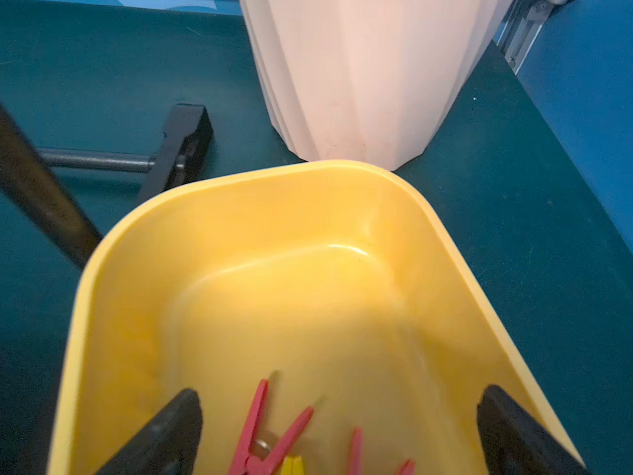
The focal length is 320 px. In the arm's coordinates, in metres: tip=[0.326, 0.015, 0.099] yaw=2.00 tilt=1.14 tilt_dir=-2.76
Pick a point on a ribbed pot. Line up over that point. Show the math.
Ribbed pot: pixel (369, 57)
Where the gripper would land: (318, 445)
Error right in the picture ≈ 0.015 m
Error up in the picture ≈ 0.155 m
Picture right, in the arm's axes = (cos(yaw), sin(yaw)) = (cos(2.00), sin(2.00)) = (-0.416, 0.909)
Picture up, in the arm's axes = (-sin(yaw), cos(yaw)) = (-0.909, -0.416)
Move = error right × picture right + error up × picture up = 0.015 × (-0.416, 0.909) + 0.155 × (-0.909, -0.416) = (-0.147, -0.051) m
Goal = tip + move = (0.326, 0.015) + (-0.147, -0.051) = (0.179, -0.036) m
Distance to move = √((-0.147)² + (-0.051)²) = 0.156 m
Lined up already (within 0.02 m)? 0.156 ≥ 0.02, so no
